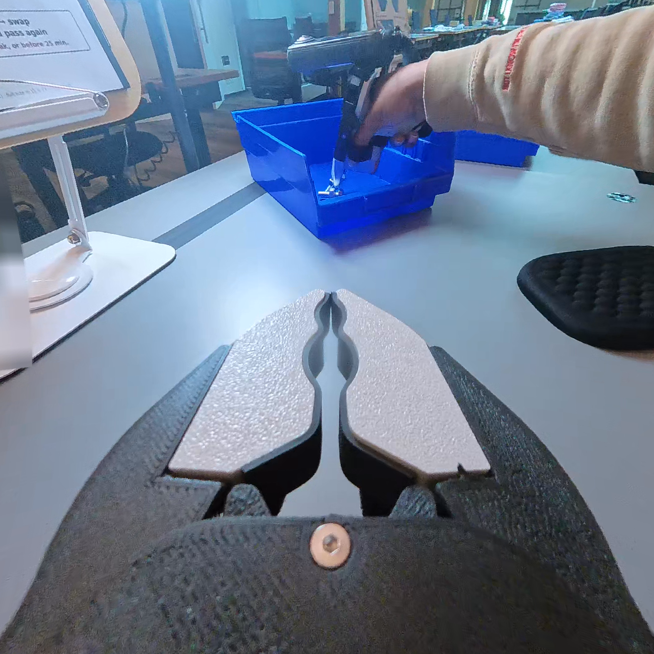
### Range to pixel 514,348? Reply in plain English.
Looking through the camera, pixel 514,348 is about 27.6 centimeters away.

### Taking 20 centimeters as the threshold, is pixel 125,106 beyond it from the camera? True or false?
true

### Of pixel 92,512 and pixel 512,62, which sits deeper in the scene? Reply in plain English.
Seen from the camera, of pixel 92,512 and pixel 512,62 the further one is pixel 512,62.

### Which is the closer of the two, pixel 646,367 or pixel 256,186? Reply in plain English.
Comparing pixel 646,367 with pixel 256,186, the nearer to the camera is pixel 646,367.

